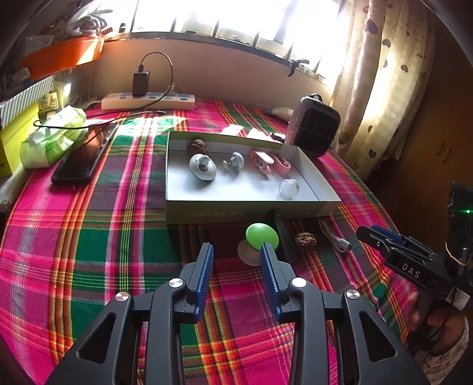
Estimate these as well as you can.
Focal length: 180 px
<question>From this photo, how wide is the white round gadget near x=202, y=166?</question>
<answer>4.2 cm</answer>
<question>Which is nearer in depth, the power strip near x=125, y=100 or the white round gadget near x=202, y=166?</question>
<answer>The white round gadget</answer>
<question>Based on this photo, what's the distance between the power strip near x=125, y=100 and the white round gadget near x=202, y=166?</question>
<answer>32.7 cm</answer>
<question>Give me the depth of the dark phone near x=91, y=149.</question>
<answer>21.4 cm</answer>
